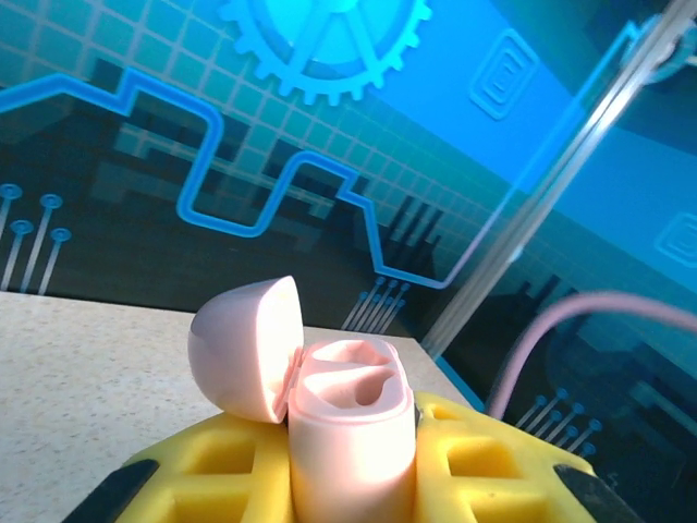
Prompt: Is it point (x=489, y=321) or the case near (x=349, y=399) that's closer to the camera? Answer in a sentence.
Response: Point (x=489, y=321) and the case near (x=349, y=399) differ in depth, and the closer of them is the case near (x=349, y=399).

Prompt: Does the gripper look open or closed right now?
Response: The gripper is closed around a pale pink object.

Prompt: Point (x=368, y=220) is it farther from camera than point (x=147, y=190)?
Response: yes

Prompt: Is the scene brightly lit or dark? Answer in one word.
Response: Bright

Prompt: Tell me how far into the scene point (x=429, y=355) sits, measured from the camera. Round it. Answer in a sentence.
Response: Looking through the camera, point (x=429, y=355) is about 100 centimetres away.

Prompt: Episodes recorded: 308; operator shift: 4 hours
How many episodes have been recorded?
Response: 308 episodes

Prompt: closer to camera: point (x=164, y=101) or the lid near (x=242, y=343)? Answer in a sentence.
Response: The nearer to the camera, of point (x=164, y=101) and the lid near (x=242, y=343), is the lid near (x=242, y=343).

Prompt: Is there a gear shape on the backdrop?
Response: Yes, there is.

